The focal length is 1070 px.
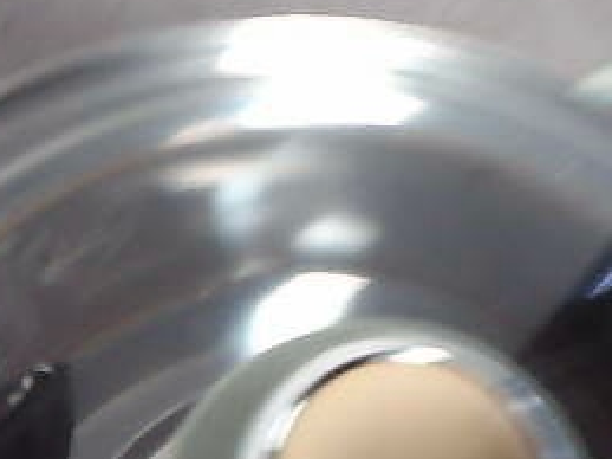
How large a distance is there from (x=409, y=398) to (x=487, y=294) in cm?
11.4

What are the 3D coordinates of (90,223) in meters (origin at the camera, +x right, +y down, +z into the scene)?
(-0.049, -0.002, 0.254)

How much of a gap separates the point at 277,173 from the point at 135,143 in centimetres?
3.5

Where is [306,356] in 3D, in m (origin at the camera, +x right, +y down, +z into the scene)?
(0.000, 0.020, 0.172)

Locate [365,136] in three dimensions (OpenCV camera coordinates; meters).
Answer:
(0.015, -0.023, 0.266)

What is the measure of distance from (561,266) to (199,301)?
91 millimetres

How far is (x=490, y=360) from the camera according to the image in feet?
0.558

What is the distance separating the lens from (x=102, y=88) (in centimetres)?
25.0

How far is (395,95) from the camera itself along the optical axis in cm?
26.6

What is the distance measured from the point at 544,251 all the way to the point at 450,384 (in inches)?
4.32

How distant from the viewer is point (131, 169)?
0.834 feet

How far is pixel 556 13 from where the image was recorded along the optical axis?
0.441m

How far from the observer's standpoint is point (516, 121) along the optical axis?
0.266 metres

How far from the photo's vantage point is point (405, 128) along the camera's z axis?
266 mm

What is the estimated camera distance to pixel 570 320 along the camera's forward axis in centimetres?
25.0

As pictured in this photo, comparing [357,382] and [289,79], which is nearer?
[357,382]

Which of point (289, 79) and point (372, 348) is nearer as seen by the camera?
point (372, 348)

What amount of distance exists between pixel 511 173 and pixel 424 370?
11.5 cm

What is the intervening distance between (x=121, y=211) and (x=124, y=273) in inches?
0.64

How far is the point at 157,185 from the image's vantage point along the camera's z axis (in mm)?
258
